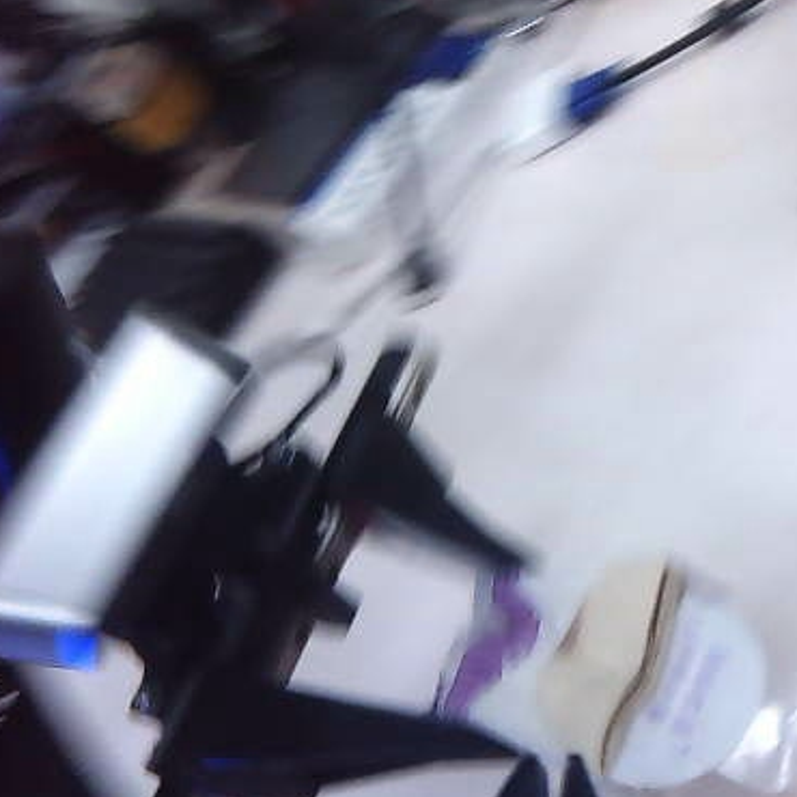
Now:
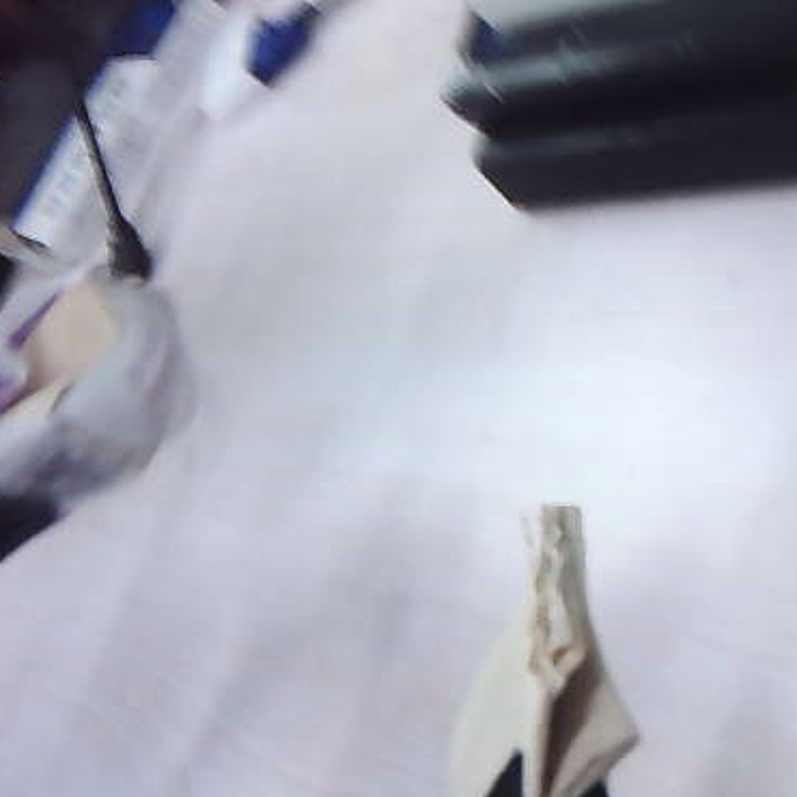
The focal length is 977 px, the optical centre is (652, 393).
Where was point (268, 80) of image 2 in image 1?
[573, 129]
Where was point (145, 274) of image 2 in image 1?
[436, 290]
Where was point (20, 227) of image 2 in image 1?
[297, 225]
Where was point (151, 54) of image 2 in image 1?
[450, 86]
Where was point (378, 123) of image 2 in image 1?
[691, 190]
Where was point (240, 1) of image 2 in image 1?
[545, 51]
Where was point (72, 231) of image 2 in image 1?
[354, 237]
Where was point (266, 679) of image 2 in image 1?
hidden
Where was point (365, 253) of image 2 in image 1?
[671, 309]
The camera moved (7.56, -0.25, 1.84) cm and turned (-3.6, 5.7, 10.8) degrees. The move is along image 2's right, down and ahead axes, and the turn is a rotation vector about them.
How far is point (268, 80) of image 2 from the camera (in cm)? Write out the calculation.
Match in image 1: (573, 129)
Lens distortion: small
Without the rotation = (573, 129) rotated by (3.6, -5.7, -10.8) degrees = (416, 87)
Shift in x = 416 - 268 = 148 px
Pixels from centre = 416 - 652 = -236 px
Depth = (focal length · move right - pixels from centre · move ahead) / shift = (977 · 7.56 - (-236) · 1.84) / 148 = (7386.12 - (-434.24)) / 148 = 7820.36 / 148 = 52.8 cm
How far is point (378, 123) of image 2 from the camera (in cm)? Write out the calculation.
Match in image 1: (691, 190)
Lens distortion: small
Without the rotation = (691, 190) rotated by (3.6, -5.7, -10.8) degrees = (549, 130)
Shift in x = 549 - 378 = 171 px
Pixels from centre = 549 - 652 = -103 px
Depth = (focal length · move right - pixels from centre · move ahead) / shift = (977 · 7.56 - (-103) · 1.84) / 171 = (7386.12 - (-189.52)) / 171 = 7575.64 / 171 = 44.3 cm
